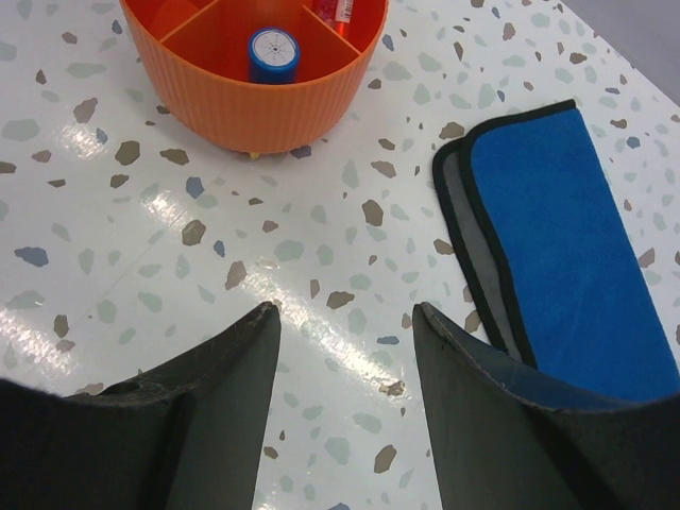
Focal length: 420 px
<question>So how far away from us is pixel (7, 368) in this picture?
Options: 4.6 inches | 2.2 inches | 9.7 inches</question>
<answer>9.7 inches</answer>
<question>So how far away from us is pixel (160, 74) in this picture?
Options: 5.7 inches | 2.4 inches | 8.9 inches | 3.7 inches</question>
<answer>8.9 inches</answer>
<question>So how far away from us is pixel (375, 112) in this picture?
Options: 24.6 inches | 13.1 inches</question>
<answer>13.1 inches</answer>
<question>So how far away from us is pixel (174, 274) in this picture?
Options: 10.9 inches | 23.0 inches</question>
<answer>10.9 inches</answer>
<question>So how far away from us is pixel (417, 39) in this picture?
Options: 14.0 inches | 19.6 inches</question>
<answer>14.0 inches</answer>
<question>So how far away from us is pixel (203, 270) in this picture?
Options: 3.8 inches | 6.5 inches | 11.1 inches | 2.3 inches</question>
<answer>11.1 inches</answer>
